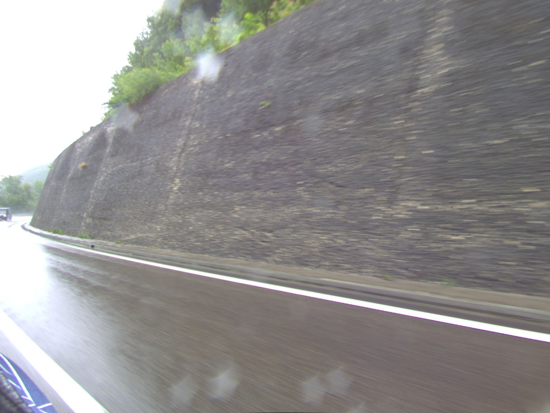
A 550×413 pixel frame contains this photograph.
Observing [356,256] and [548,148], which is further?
[356,256]

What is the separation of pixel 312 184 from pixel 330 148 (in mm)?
1019

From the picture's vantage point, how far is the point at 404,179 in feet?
23.1

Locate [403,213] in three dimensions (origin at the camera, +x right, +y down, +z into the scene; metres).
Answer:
(2.62, 0.14, 6.88)

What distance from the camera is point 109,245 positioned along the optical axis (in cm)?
1619

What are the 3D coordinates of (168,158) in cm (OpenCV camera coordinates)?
(-462, -201, 1512)

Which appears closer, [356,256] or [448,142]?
[448,142]

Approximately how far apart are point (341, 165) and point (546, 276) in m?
4.55

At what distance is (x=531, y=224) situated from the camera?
532 centimetres

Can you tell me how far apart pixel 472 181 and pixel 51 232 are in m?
30.1

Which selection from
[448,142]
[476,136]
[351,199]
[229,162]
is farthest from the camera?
[229,162]

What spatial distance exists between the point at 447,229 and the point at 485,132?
1.89 m

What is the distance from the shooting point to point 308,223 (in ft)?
28.1

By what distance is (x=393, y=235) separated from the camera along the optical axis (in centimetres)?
692

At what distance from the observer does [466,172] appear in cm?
623

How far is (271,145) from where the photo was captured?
10.3 metres

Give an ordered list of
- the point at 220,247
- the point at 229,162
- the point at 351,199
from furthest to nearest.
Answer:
the point at 229,162 → the point at 220,247 → the point at 351,199

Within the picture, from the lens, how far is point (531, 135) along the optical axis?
5666 mm

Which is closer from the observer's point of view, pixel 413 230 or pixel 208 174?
pixel 413 230

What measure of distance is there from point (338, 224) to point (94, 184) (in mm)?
19079

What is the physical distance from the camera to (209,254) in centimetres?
1098

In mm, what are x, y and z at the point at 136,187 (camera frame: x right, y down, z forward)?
(-6578, -867, 16592)

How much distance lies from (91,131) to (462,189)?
29.1 m
